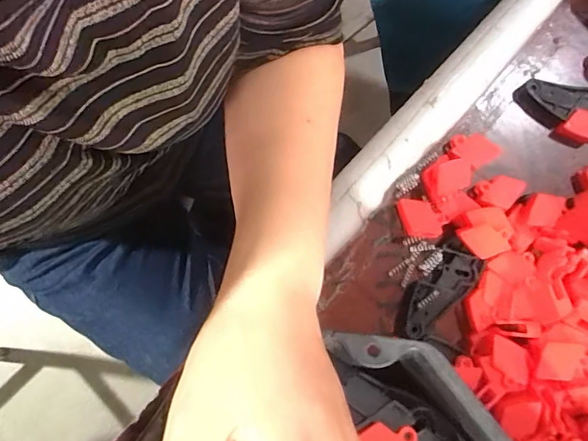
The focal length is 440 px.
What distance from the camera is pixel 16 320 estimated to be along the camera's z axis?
1.001m

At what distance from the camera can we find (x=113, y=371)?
3.460 ft

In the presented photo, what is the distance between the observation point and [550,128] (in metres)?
0.415

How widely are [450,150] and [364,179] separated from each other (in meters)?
0.085

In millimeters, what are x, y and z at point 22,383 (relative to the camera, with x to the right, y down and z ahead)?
(-639, 383, 1036)

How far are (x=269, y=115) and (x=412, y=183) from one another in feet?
0.589

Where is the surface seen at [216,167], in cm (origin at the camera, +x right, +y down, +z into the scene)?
(-9.1, -6.3, 51.2)

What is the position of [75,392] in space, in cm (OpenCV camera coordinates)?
(-51.2, 40.3, 103.4)

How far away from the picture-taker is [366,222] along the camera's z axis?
1.288ft

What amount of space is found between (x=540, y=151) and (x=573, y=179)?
3.8 cm

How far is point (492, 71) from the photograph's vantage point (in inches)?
16.13

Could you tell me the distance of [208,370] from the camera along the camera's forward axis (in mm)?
185

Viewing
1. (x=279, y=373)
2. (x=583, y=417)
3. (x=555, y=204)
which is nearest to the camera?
(x=279, y=373)

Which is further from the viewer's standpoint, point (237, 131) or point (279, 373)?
point (237, 131)

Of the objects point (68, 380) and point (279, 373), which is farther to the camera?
point (68, 380)

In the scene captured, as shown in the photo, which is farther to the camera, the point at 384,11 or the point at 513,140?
the point at 384,11

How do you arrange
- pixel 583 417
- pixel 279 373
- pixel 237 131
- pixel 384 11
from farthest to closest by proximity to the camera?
1. pixel 384 11
2. pixel 583 417
3. pixel 237 131
4. pixel 279 373

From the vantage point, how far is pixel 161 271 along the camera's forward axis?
0.490 metres

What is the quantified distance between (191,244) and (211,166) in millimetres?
99

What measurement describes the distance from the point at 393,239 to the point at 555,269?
0.134 meters

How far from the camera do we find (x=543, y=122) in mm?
417

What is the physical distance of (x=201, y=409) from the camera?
17.9 centimetres
